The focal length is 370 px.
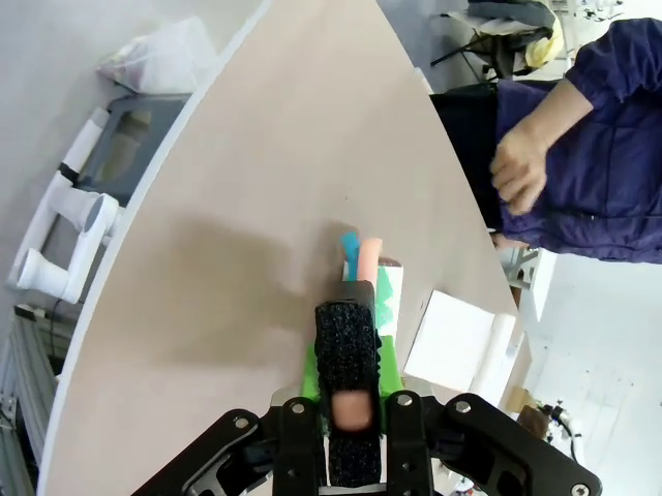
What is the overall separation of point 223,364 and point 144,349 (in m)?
0.055

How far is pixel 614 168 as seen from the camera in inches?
18.95

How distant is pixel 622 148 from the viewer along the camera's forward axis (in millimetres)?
463

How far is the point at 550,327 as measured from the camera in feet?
10.689

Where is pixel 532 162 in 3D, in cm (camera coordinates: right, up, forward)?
(28.7, 15.5, 48.9)

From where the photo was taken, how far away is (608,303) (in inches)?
116.29

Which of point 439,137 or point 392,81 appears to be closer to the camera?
point 392,81

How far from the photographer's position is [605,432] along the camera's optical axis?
2.500 m

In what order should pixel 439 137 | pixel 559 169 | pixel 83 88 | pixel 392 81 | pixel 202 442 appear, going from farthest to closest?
pixel 83 88
pixel 559 169
pixel 439 137
pixel 392 81
pixel 202 442

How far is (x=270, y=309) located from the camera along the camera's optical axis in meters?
0.234

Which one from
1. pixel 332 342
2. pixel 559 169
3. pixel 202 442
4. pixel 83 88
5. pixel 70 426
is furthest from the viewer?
pixel 83 88

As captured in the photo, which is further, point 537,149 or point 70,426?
point 537,149

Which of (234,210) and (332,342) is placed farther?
(234,210)

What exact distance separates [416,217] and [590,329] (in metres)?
3.589

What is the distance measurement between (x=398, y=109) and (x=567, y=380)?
3.586 meters

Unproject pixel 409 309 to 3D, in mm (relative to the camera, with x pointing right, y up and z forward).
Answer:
(76, -46, 396)

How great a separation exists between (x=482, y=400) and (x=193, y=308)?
0.149m

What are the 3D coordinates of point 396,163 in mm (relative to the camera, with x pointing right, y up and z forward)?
(50, 89, 309)

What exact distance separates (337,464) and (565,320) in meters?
3.827

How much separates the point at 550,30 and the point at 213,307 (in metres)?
2.209

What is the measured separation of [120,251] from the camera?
0.149 meters

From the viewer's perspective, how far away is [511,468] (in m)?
0.078

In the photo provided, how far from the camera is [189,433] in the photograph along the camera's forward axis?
0.201m
